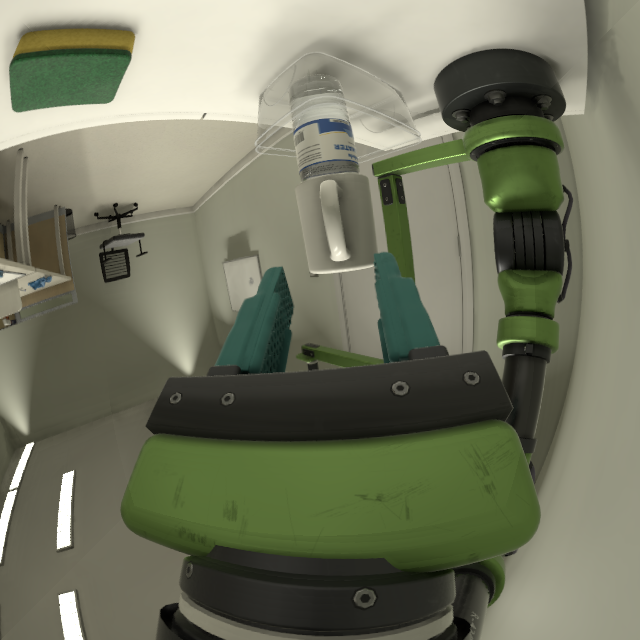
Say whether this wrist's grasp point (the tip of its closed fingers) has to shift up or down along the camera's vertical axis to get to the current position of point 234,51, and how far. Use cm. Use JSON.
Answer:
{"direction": "up", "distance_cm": 21.7}

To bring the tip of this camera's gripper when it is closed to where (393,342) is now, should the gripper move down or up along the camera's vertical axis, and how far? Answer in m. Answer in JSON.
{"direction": "down", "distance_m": 0.029}

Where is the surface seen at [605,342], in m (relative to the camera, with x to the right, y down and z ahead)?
(0.515, 0.041, 0.301)

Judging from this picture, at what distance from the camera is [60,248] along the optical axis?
5.446 feet

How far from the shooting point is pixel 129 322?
3123 millimetres

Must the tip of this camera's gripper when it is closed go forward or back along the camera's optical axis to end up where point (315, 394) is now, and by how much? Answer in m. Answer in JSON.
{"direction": "back", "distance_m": 0.088}

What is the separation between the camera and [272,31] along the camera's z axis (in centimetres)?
13.5

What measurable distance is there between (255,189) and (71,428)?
13.091 feet

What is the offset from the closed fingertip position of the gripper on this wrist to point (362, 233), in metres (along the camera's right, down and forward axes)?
(0.034, -0.061, 0.101)

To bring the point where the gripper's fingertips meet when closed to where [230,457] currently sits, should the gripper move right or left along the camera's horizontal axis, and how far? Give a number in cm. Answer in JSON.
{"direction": "left", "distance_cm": 2.6}

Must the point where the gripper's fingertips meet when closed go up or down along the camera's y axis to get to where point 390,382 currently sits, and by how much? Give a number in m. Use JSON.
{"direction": "down", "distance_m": 0.036}

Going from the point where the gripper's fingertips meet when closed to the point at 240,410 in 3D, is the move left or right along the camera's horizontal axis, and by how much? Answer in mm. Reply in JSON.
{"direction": "left", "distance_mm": 26}

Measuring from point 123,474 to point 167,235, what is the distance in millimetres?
3069

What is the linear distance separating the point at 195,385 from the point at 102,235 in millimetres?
4055

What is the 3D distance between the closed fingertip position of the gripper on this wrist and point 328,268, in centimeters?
11.3

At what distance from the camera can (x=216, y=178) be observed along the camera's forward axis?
258.7cm

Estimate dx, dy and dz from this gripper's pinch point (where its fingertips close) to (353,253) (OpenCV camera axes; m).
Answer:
(0.025, -0.041, 0.102)

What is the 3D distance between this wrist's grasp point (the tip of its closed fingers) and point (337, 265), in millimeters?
110

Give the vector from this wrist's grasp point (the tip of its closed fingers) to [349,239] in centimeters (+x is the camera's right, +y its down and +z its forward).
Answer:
(2.1, -5.4, 9.8)

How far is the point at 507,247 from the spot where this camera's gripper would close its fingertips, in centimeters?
22.6
